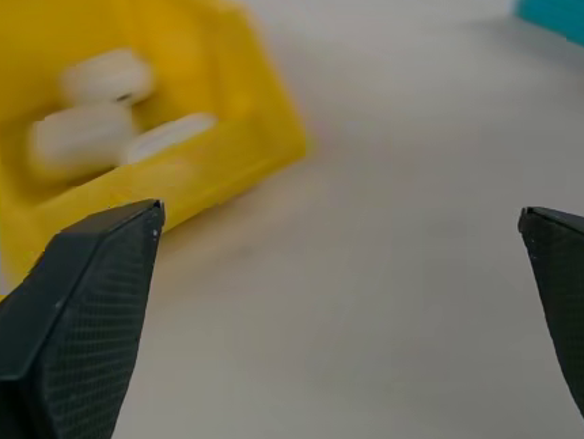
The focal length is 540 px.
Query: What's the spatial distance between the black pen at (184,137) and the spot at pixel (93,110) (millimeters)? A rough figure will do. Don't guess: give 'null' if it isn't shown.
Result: null
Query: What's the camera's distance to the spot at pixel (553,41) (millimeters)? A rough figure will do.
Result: 339
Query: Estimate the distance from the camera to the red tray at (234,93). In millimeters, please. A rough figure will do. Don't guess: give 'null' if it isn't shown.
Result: null
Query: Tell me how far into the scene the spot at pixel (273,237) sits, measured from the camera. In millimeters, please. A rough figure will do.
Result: 225
